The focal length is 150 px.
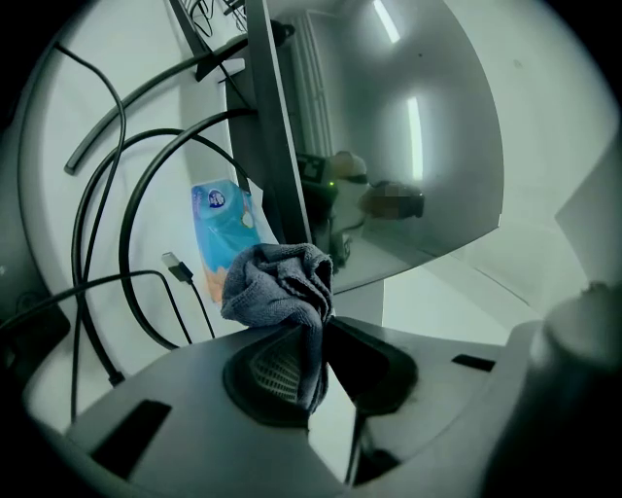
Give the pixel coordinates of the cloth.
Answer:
(281, 287)

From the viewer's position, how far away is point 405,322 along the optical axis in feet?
3.908

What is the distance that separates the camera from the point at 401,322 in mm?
1203

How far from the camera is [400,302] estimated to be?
1.439 meters

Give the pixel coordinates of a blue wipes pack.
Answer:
(224,229)

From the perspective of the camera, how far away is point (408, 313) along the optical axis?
127.6cm

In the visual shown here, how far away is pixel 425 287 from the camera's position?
1549mm

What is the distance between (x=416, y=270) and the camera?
191.6 centimetres

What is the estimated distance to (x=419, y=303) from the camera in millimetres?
1348

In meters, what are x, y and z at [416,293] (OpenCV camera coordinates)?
(1.239, 0.564, 1.510)

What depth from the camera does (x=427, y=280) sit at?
165.2 cm
